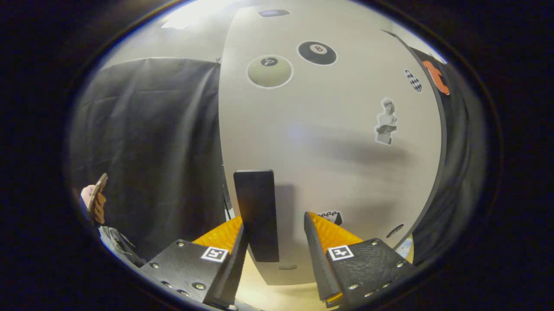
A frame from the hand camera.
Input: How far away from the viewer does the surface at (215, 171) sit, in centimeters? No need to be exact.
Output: 82 centimeters
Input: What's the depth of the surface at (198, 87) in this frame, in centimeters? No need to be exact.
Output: 63 centimeters
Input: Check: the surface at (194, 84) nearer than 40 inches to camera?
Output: Yes
